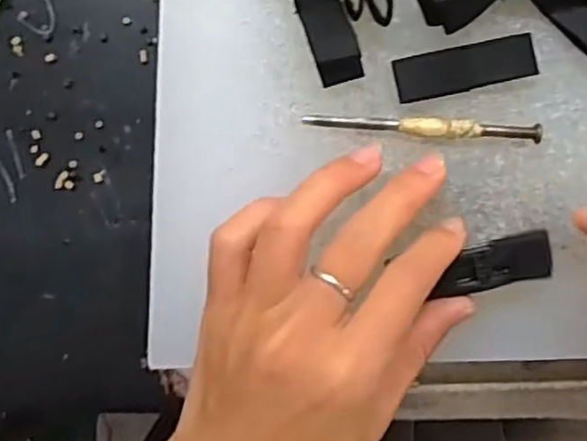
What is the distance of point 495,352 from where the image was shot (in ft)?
0.96

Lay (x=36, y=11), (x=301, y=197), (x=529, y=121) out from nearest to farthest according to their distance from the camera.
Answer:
(x=301, y=197) < (x=529, y=121) < (x=36, y=11)

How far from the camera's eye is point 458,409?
0.991 ft

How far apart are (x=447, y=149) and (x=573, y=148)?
2.09 inches

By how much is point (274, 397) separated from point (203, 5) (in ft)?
0.48

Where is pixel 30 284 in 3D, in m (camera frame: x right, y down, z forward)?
(-0.109, 0.025, 0.326)

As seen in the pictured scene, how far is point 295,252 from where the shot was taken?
23.0cm

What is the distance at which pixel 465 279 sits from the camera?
10.02 inches

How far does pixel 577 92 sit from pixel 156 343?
192 millimetres

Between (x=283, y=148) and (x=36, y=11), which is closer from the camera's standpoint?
(x=283, y=148)

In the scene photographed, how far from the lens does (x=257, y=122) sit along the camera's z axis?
26.9cm

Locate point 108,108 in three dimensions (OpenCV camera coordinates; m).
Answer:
(-0.080, -0.052, 0.321)

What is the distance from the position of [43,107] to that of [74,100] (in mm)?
13

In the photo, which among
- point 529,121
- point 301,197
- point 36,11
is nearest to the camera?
point 301,197

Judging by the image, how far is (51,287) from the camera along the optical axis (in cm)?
32.7

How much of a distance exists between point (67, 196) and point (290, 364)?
0.490 feet

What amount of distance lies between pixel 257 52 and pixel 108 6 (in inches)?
3.54

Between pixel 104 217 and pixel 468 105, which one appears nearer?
pixel 468 105

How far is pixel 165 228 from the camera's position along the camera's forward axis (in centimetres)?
27.7

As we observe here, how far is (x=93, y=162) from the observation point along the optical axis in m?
0.32

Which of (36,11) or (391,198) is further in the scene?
(36,11)

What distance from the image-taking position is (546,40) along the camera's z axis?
259mm

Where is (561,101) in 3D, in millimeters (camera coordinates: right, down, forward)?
(110, -48, 261)
